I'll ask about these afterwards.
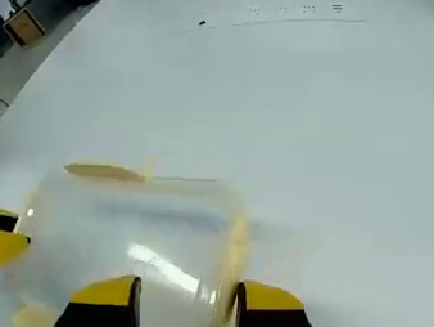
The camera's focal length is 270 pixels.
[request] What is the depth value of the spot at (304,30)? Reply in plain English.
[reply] That's 30.2 cm.
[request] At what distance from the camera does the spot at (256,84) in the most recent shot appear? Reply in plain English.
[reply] Approximately 27.4 cm.
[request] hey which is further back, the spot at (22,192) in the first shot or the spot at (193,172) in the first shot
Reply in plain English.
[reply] That's the spot at (22,192) in the first shot.
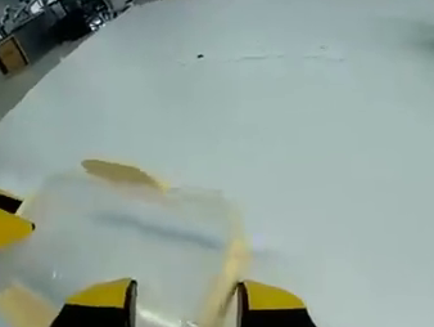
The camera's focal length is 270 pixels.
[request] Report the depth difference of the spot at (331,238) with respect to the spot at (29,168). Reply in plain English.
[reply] Roughly -13.6 cm.
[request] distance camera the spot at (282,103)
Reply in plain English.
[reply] Maybe 31.3 cm.
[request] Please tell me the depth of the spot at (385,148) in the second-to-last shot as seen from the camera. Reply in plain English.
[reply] Its depth is about 19.2 cm.
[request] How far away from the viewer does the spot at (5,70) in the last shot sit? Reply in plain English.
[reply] Approximately 331.5 cm.
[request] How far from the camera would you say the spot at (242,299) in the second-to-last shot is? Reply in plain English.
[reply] Maybe 9.6 cm.
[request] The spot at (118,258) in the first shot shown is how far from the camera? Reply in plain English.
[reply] I'd say 19.0 cm.
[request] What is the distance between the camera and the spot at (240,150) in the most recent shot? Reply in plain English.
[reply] 27.4 cm from the camera.
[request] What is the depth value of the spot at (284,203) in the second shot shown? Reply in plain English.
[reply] Somewhere near 22.3 cm.
